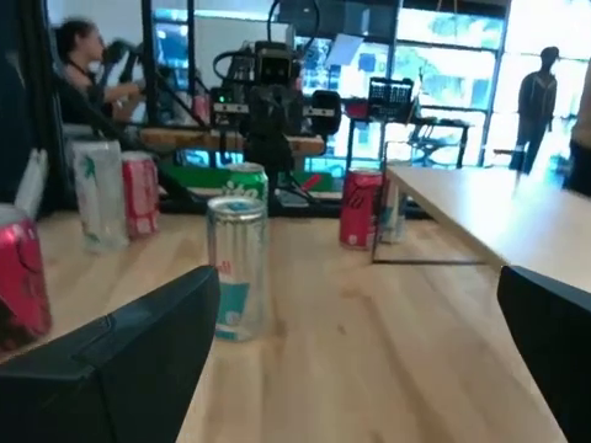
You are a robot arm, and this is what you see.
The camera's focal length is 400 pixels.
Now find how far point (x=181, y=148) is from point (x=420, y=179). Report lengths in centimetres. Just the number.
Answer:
148.5
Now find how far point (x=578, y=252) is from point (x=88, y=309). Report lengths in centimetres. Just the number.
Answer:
46.6
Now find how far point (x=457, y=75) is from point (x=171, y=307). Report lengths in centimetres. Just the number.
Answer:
454.9
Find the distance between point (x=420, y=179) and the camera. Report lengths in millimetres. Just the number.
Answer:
470
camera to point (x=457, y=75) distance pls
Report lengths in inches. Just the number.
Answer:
157.8
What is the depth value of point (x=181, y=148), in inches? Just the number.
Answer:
70.2
